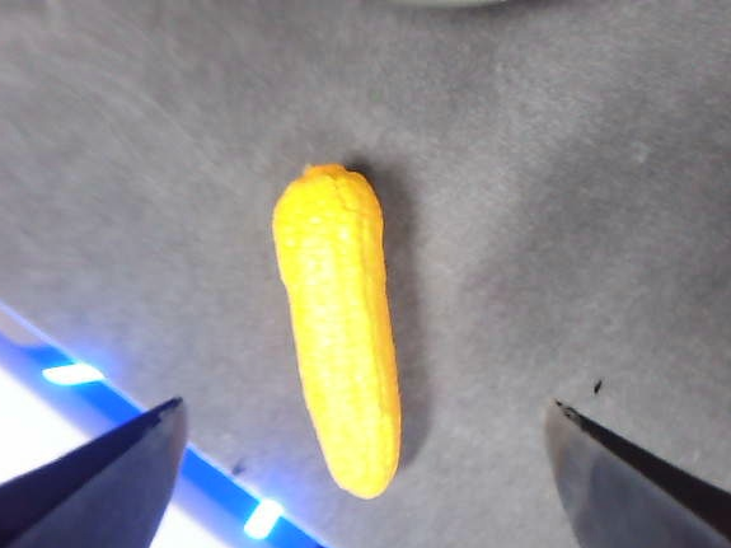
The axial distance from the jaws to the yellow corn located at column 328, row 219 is 9.8 centimeters.
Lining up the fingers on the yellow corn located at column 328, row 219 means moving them 1.8 centimeters left and 2.4 centimeters up.
